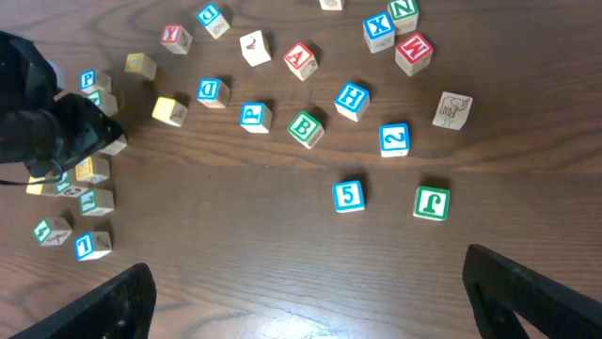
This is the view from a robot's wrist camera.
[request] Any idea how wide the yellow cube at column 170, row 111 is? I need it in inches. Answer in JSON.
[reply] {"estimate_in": 1.6}
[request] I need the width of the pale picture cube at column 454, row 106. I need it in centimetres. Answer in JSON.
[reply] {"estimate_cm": 3.2}
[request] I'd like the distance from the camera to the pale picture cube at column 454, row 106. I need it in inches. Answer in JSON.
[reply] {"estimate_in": 12.6}
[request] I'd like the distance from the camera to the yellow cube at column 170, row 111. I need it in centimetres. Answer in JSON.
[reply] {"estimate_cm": 41.8}
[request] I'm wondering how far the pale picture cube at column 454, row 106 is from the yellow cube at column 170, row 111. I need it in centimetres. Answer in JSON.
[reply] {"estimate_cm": 35.4}
